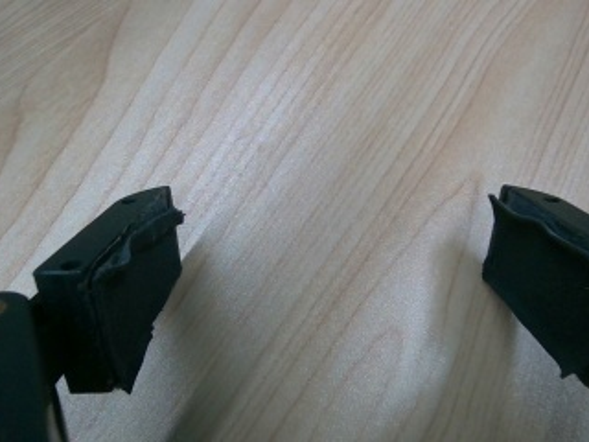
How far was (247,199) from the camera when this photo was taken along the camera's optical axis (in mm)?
110

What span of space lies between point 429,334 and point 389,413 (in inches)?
0.80

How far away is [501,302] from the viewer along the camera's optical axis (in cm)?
9.7

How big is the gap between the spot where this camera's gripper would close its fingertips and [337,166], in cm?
1.8

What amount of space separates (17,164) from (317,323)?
0.317 feet

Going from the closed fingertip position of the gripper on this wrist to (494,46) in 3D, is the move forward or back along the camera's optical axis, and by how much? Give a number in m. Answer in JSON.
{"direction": "forward", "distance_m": 0.021}

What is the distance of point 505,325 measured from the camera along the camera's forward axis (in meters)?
0.095

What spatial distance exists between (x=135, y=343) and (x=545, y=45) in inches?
5.99

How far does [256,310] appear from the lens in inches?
3.84

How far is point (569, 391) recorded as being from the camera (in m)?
0.088

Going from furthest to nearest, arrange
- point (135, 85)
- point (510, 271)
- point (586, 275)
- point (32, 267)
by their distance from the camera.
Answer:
1. point (135, 85)
2. point (32, 267)
3. point (510, 271)
4. point (586, 275)

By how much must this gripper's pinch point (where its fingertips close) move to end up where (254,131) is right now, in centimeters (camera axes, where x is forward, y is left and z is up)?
(0.8, 2.5, 2.9)

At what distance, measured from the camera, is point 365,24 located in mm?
137

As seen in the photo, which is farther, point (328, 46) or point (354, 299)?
point (328, 46)

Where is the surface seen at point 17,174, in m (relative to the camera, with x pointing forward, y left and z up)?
(0.115, 0.079, 0.013)

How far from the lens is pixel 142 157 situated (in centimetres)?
11.6

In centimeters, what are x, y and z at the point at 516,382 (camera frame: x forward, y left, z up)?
(8.9, -5.1, -3.7)

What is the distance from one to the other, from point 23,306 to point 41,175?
66 millimetres

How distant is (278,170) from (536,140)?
0.252ft

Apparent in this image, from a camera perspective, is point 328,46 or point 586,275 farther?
point 328,46

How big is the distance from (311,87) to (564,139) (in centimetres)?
7.8

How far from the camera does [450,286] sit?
9.9cm

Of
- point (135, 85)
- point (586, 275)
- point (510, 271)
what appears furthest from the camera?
point (135, 85)

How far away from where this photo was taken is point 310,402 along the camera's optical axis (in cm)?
8.9

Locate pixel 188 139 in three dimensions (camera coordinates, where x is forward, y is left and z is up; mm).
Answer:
(119, 31, 24)

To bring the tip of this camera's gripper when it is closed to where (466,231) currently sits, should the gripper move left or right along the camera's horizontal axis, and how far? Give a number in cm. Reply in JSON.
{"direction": "right", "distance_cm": 3.3}

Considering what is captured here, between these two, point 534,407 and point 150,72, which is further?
point 150,72
